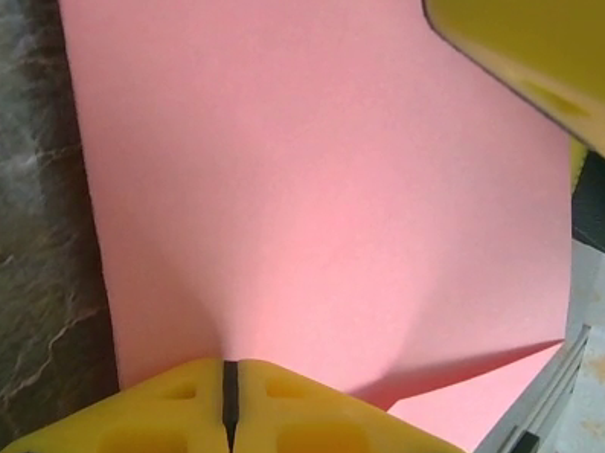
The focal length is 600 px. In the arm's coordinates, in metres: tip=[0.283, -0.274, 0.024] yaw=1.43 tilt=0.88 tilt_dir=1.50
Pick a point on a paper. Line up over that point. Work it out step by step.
Paper: pixel (329, 202)
Going straight down, the gripper lands at: (169, 355)
Offset right in the image: about 0.027 m
Offset up in the image: about 0.022 m
Image right, in the arm's axes = (cos(yaw), sin(yaw)) = (cos(1.43), sin(1.43)) = (0.140, 0.990)
Image up, in the arm's axes = (-sin(yaw), cos(yaw)) = (-0.990, 0.140)
Move = offset right * image right + offset up * image up = 0.027 * (0.140, 0.990) + 0.022 * (-0.990, 0.140) = (-0.018, 0.030) m
Goal = tip + move = (0.283, -0.274) + (-0.018, 0.030) = (0.265, -0.244) m
Distance to move = sqrt((-0.018)^2 + 0.030^2) = 0.035 m
Lined up before the move (within 0.02 m)? 0.035 >= 0.02, so no
